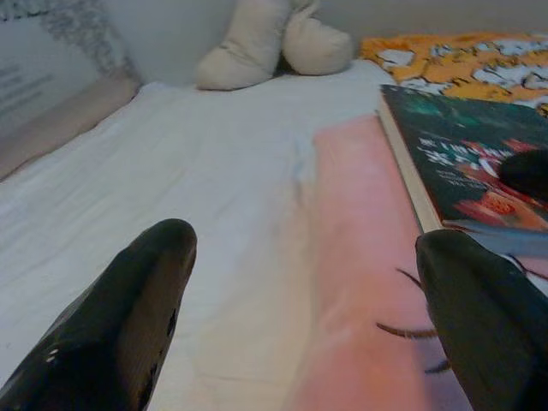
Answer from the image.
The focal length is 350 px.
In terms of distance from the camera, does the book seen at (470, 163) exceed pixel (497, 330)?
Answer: yes
